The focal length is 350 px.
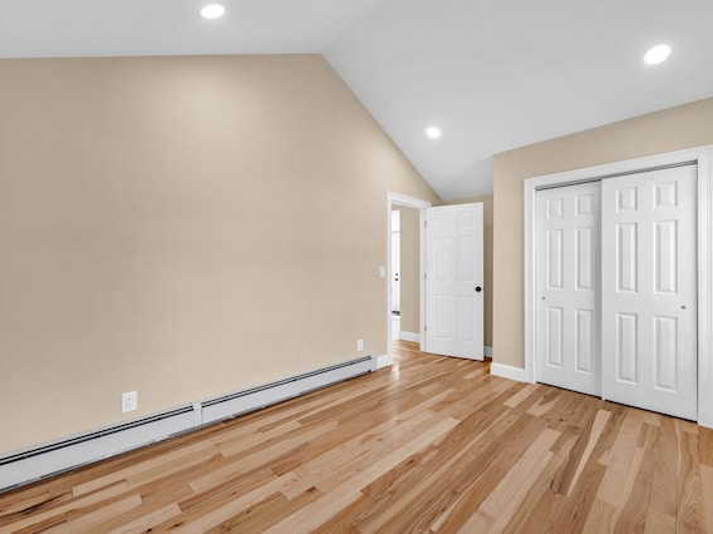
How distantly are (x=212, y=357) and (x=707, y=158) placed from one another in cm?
402

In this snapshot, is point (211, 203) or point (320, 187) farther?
point (320, 187)

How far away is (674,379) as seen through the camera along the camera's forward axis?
2664 mm

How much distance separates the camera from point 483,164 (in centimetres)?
402

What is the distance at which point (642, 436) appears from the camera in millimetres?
2387

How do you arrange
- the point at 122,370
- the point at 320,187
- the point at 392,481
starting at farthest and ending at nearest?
1. the point at 320,187
2. the point at 122,370
3. the point at 392,481

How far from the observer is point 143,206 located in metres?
2.51

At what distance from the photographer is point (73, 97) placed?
2.25 metres

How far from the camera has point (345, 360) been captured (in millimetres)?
3718

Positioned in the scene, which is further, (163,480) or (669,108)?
(669,108)

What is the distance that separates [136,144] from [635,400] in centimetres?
434

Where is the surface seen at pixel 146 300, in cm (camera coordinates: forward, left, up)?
(251, 145, -23)

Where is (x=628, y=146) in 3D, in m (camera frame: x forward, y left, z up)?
(2.85, -2.29, 1.02)

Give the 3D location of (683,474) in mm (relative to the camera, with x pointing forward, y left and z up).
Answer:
(1947, -1895, -1202)

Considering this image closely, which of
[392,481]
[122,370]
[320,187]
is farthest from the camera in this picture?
[320,187]

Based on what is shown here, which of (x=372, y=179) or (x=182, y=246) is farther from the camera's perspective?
(x=372, y=179)

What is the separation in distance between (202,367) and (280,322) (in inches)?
28.5

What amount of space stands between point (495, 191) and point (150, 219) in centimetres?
325

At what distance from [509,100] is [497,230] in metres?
1.28

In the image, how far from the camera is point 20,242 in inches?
83.0

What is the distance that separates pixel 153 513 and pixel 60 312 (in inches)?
50.9

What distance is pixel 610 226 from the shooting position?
9.69 ft

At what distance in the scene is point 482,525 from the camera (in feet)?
5.30
